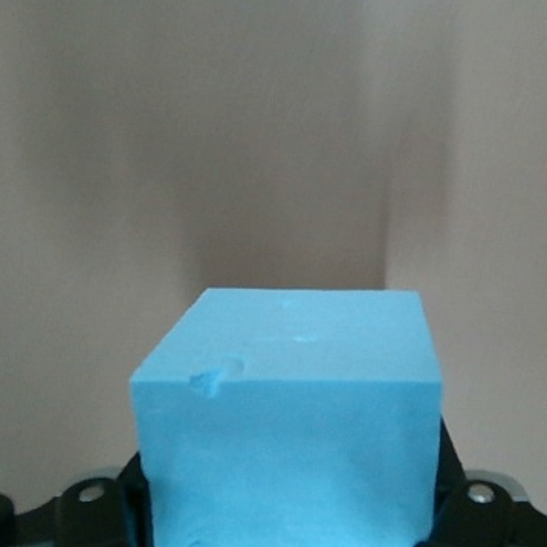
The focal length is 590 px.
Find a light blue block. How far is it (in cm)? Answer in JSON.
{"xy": [286, 407], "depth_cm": 11.1}
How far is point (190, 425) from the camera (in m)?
0.113
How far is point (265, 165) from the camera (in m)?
0.204
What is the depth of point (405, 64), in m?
0.201
